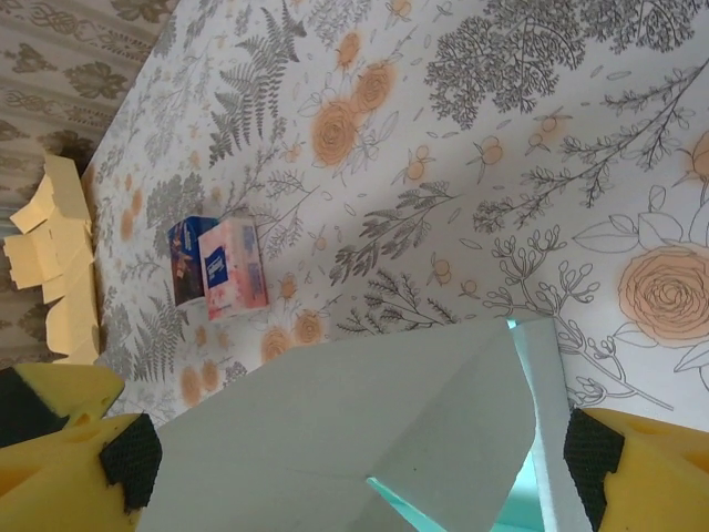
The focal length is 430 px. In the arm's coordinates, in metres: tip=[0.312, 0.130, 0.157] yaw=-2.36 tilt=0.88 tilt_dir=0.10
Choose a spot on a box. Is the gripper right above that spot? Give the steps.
Box: pixel (332, 432)
Spot straight below the gripper: (488, 385)
Error right in the image ~ -0.032 m
Error up in the image ~ -0.012 m
Image right, in the arm's axes = (cos(yaw), sin(yaw)) = (cos(-2.36), sin(-2.36)) = (-0.710, -0.704)
Image up, in the arm's axes = (-sin(yaw), cos(yaw)) = (0.704, -0.710)
Move = error right * image right + error up * image up = -0.032 * (-0.710, -0.704) + (-0.012) * (0.704, -0.710) = (0.014, 0.031) m
New position = tip + move = (0.312, 0.130) + (0.014, 0.031) = (0.326, 0.161) m
Distance to move = sqrt(0.014**2 + 0.031**2) = 0.034 m
Lined up (within 0.02 m)? 0.034 >= 0.02, so no
